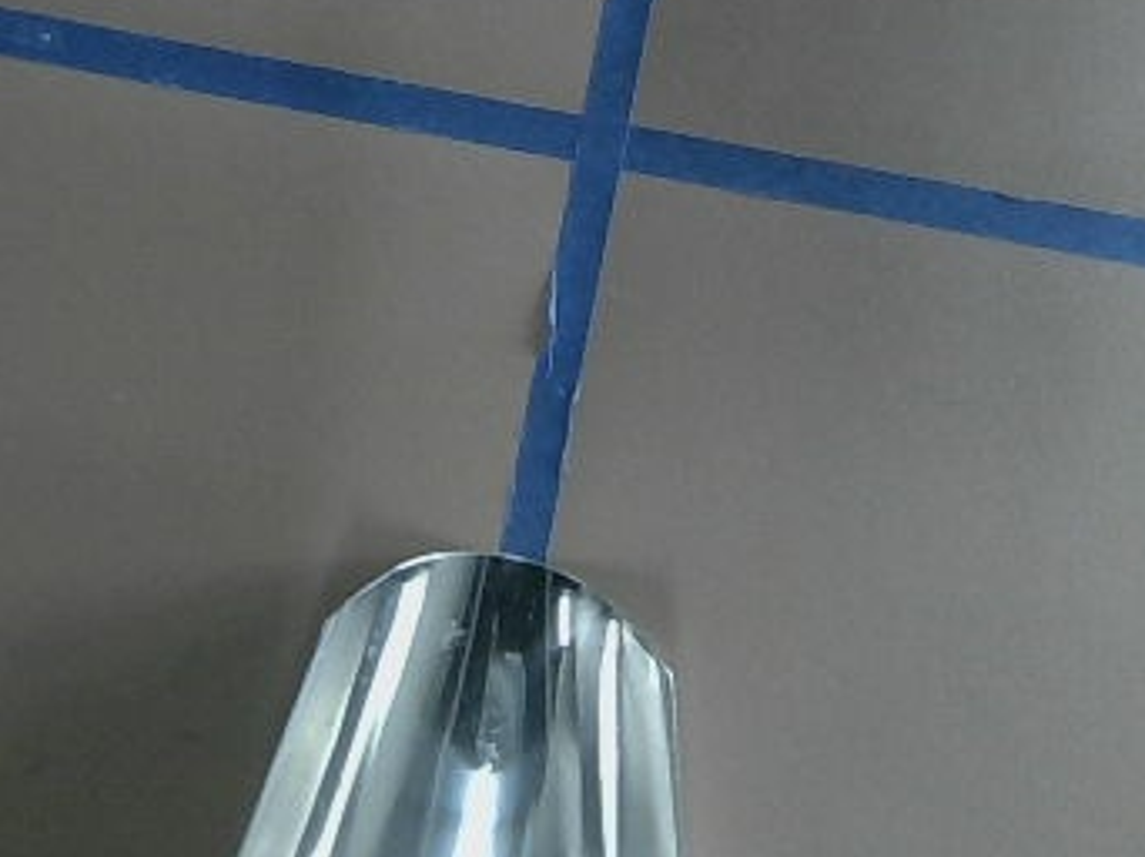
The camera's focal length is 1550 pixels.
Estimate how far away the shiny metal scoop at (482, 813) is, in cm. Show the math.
Physical size ≈ 8.4 cm
Edge pixels: (256, 813), (674, 813)
Size in the image = 674 - 256 = 418 px
Distance from the camera = focal length × physical size / size in the image = 1550 × 8.4 / 418 = 31.1 cm
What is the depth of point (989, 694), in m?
0.331
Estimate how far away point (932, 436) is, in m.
0.331
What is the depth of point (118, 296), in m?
0.326
